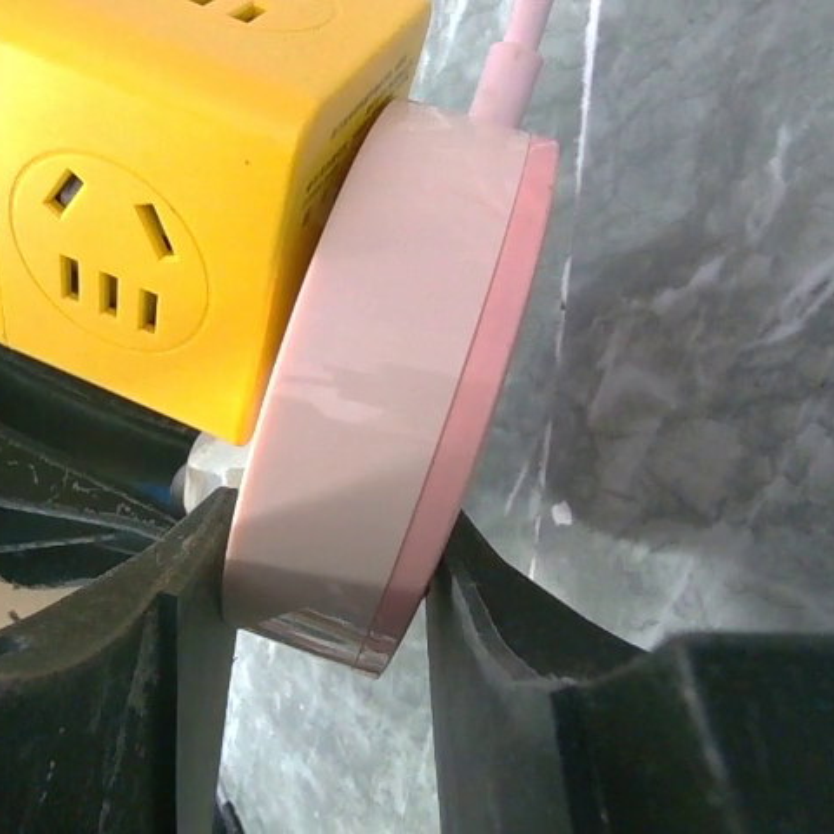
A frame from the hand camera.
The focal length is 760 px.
Prompt: If the robot exchanged the positions of the yellow cube seen at (136,191) and the pink round socket, would the yellow cube seen at (136,191) appear on the right or left of the pink round socket?
A. left
B. right
Response: B

Prompt: For the yellow cube seen at (136,191) to have a larger x coordinate than the pink round socket, which way must the x-axis increase across the image: right or left?
A. left
B. right
Response: A

